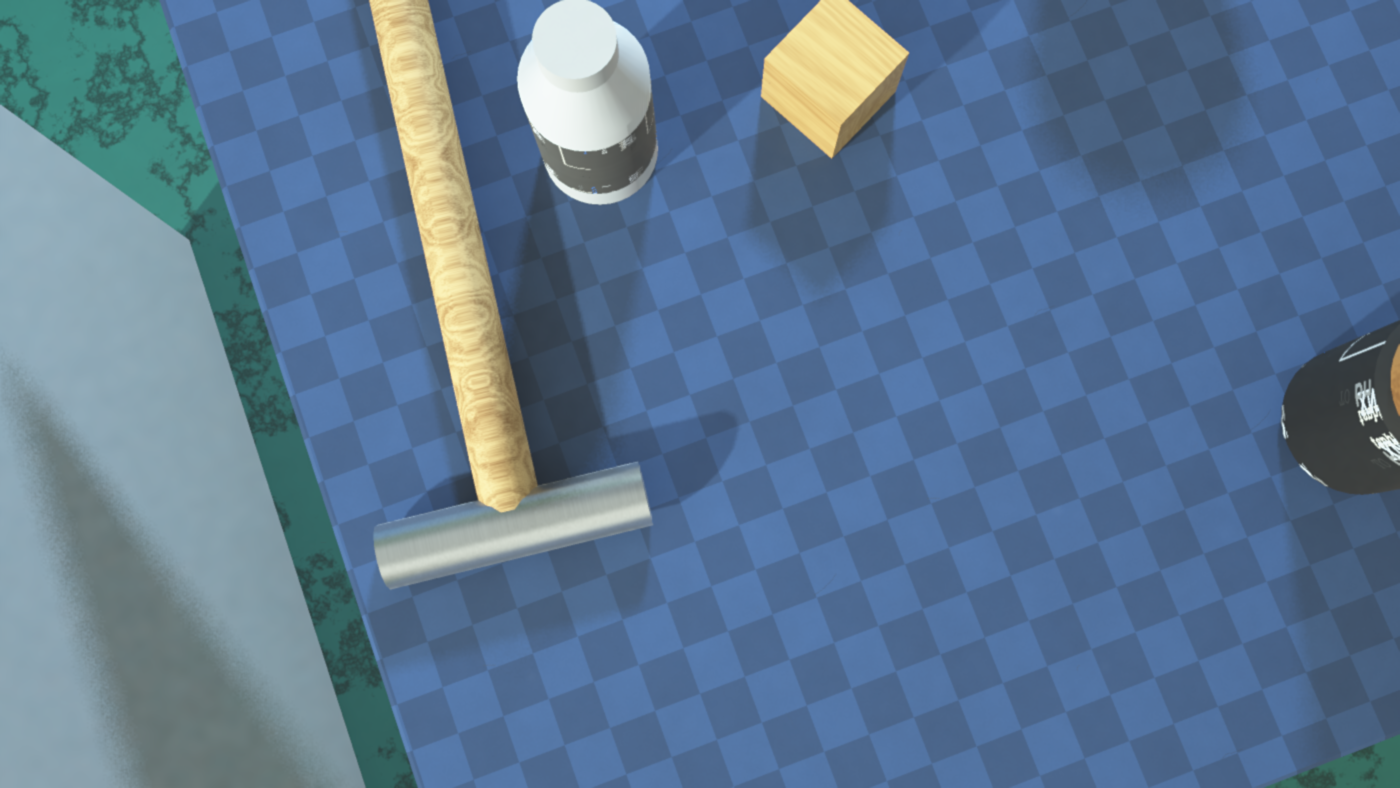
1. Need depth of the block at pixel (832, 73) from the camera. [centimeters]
56.2 cm.
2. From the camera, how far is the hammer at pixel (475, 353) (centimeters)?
56.2 cm.
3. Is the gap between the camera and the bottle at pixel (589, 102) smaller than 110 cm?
Yes.
